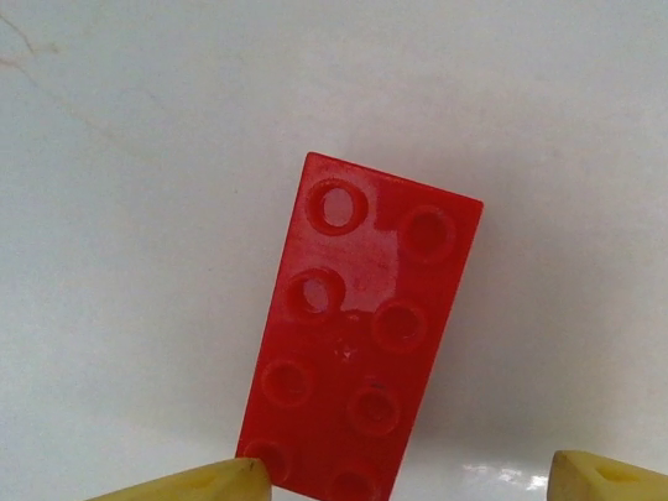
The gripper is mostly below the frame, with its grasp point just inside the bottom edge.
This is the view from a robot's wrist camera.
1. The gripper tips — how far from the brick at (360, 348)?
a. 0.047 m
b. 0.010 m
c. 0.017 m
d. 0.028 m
d. 0.028 m
